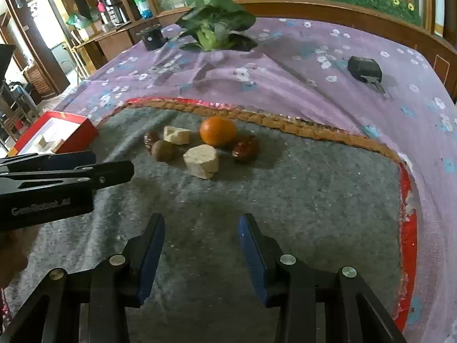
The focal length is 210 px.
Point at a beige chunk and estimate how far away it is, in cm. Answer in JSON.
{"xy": [201, 159], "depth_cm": 18.4}
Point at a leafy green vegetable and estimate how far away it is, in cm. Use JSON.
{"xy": [214, 22], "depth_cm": 32.5}
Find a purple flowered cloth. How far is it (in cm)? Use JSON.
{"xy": [286, 62], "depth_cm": 30.0}
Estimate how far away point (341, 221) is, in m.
0.129
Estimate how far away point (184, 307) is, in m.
0.125
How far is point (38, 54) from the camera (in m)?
2.465
